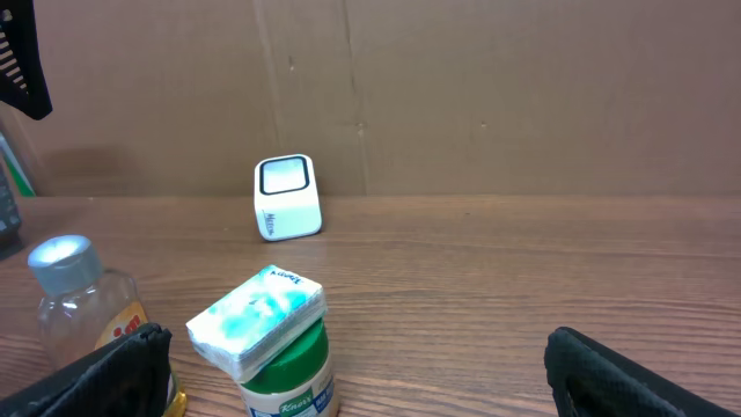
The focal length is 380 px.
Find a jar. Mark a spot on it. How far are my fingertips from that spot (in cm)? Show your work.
Where the fingertips would meet: pixel (366, 344), depth ~ 9.5 cm
Jar: pixel (290, 392), depth ~ 23.4 cm
Forward = object depth - fingertip depth = 23.4 - 9.5 = 13.9 cm
Right of the fingertips ~ -4.8 cm
Down from the fingertips ~ 8.1 cm
Distance = sqrt(forward**2 + right**2 + down**2) = sqrt(13.9**2 + (-4.8)**2 + 8.1**2) = 16.8 cm
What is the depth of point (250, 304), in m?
0.236
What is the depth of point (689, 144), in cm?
50.7
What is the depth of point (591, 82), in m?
0.504
